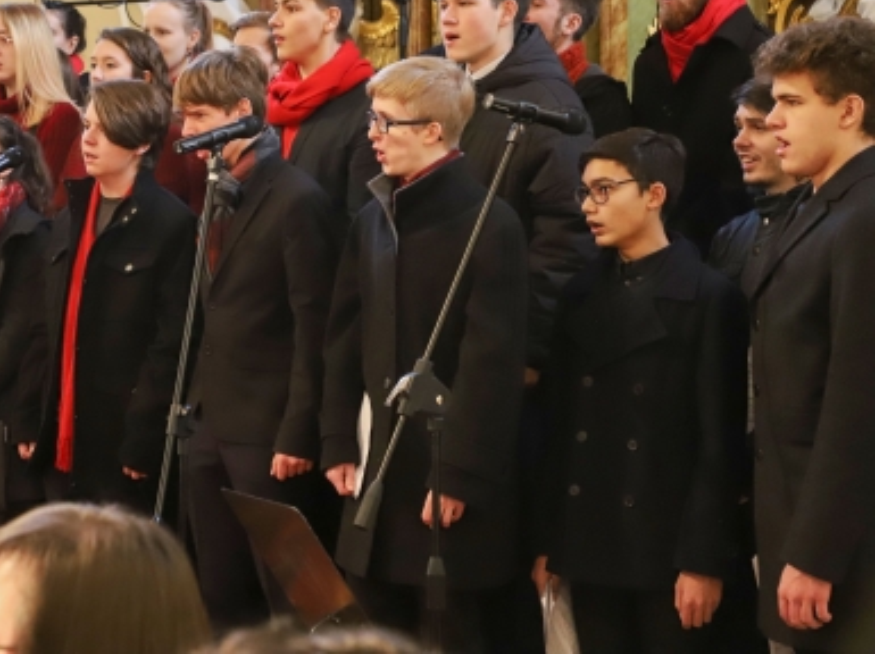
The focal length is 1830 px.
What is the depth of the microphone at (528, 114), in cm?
361.3
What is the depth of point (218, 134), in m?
4.164
